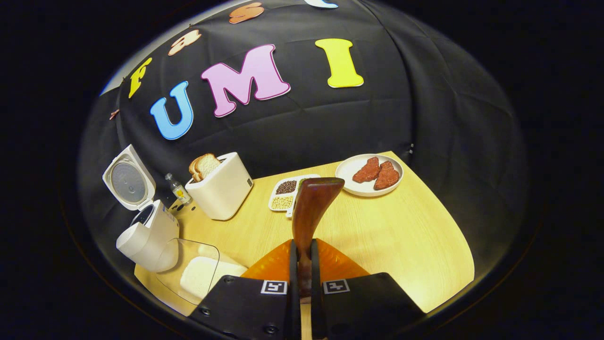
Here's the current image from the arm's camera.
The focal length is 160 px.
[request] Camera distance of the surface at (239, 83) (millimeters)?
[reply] Around 493 mm.
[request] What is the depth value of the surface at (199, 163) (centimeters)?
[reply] Around 38.4 cm.
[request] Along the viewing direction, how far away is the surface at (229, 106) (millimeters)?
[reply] Around 546 mm.
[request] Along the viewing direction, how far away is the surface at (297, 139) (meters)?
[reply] Around 0.639 m.
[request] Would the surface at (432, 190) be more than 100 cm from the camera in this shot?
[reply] No.
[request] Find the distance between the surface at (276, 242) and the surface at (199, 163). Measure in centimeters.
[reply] Around 33.9 cm.
